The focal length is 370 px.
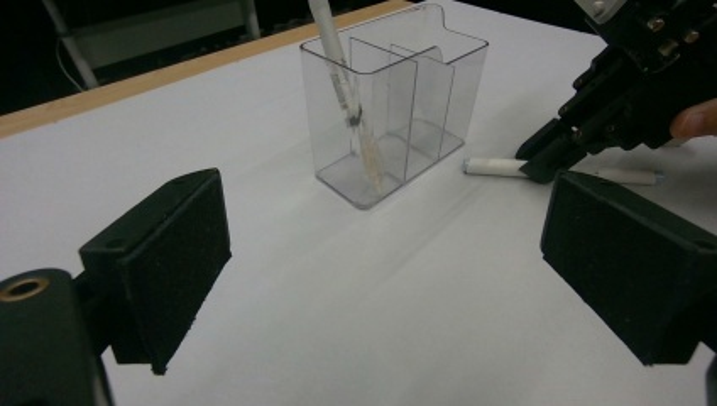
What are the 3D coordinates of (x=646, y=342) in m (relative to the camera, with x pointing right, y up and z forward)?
(0.056, -0.027, 0.070)

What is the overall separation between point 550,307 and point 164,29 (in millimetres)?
1841

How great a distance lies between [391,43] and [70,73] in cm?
171.6

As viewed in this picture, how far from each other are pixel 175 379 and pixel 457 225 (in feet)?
0.62

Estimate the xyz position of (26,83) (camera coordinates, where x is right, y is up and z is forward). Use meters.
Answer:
(-1.289, 0.464, 1.415)

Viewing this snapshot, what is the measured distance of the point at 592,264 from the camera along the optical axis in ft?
0.27

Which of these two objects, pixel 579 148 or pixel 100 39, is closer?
pixel 579 148

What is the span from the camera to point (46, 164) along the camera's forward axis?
0.31 meters

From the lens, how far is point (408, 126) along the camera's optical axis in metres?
0.24

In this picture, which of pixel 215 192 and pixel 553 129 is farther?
pixel 553 129

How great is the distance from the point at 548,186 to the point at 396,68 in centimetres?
15.9

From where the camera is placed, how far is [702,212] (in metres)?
0.26

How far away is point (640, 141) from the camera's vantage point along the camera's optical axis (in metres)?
0.22

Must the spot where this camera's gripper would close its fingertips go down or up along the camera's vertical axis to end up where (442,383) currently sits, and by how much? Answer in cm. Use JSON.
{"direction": "down", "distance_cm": 8.5}

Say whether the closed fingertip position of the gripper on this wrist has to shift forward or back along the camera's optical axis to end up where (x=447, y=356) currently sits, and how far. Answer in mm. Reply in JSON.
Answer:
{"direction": "forward", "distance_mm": 75}

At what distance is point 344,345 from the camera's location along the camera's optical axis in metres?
0.19

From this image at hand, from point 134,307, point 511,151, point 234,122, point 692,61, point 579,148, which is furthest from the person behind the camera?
point 234,122

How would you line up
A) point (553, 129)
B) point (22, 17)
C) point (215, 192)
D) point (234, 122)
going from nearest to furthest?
point (215, 192) < point (553, 129) < point (234, 122) < point (22, 17)

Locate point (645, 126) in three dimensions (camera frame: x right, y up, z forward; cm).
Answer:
(16.6, 4.5, 21.1)

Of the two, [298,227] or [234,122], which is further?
[234,122]

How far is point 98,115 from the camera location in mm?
365

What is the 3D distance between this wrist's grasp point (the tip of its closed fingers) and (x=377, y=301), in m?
0.11

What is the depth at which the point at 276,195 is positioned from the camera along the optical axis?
278 mm

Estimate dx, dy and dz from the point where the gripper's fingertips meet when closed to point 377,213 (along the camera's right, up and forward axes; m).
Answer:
(0.004, -0.006, 0.150)

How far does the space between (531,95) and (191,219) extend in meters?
0.40

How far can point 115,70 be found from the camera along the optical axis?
1617 millimetres

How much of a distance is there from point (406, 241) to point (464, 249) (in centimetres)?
3.7
